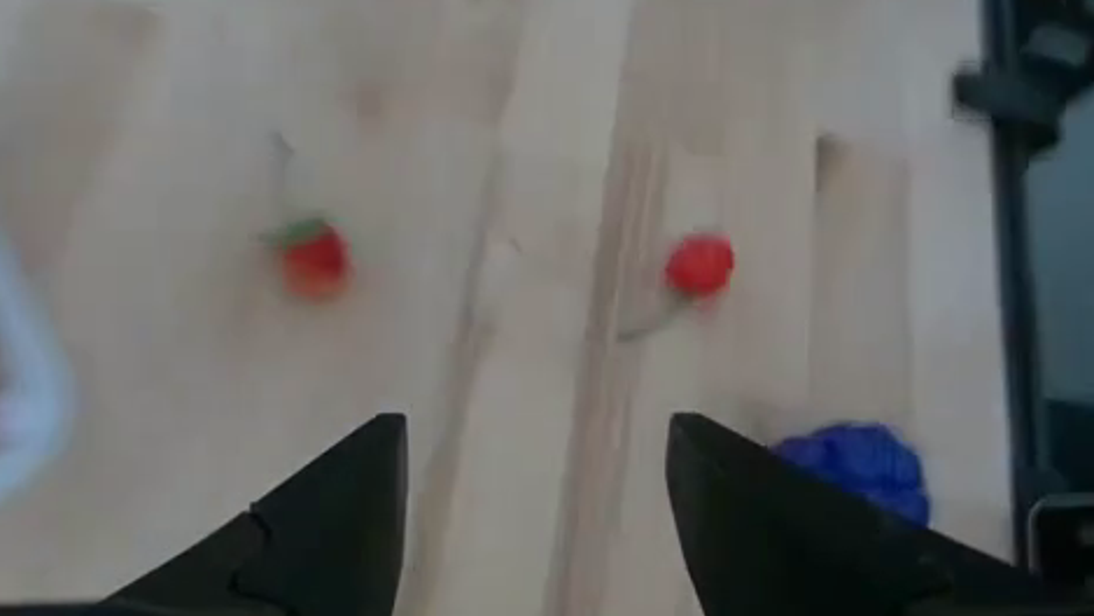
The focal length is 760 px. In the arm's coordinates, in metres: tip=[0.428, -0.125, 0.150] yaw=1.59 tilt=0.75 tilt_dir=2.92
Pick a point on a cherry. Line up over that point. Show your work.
Cherry: pixel (700, 264)
Going straight down, the gripper lands at: (408, 548)
Offset right in the image ≈ 0.103 m
Offset up in the image ≈ 0.102 m
Image right, in the arm's axes = (cos(yaw), sin(yaw)) = (cos(1.59), sin(1.59)) = (-0.019, 1.000)
Image up, in the arm's axes = (-sin(yaw), cos(yaw)) = (-1.000, -0.019)
Move = offset right × image right + offset up × image up = 0.103 × (-0.019, 1.000) + 0.102 × (-1.000, -0.019) = (-0.104, 0.101) m
Goal = tip + move = (0.428, -0.125) + (-0.104, 0.101) = (0.324, -0.024) m
Distance to move = √((-0.104)² + 0.101²) = 0.145 m
Lined up before the move (within 0.02 m)? 0.145 ≥ 0.02, so no
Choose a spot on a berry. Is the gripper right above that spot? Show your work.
Berry: pixel (313, 257)
Going straight down, the gripper lands at: (408, 548)
Offset right in the image ≈ -0.038 m
Offset up in the image ≈ 0.096 m
Image right, in the arm's axes = (cos(yaw), sin(yaw)) = (cos(1.59), sin(1.59)) = (-0.019, 1.000)
Image up, in the arm's axes = (-sin(yaw), cos(yaw)) = (-1.000, -0.019)
Move = offset right × image right + offset up × image up = -0.038 × (-0.019, 1.000) + 0.096 × (-1.000, -0.019) = (-0.095, -0.040) m
Goal = tip + move = (0.428, -0.125) + (-0.095, -0.040) = (0.333, -0.165) m
Distance to move = √((-0.095)² + (-0.040)²) = 0.103 m
Lined up (within 0.02 m)? 0.103 ≥ 0.02, so no
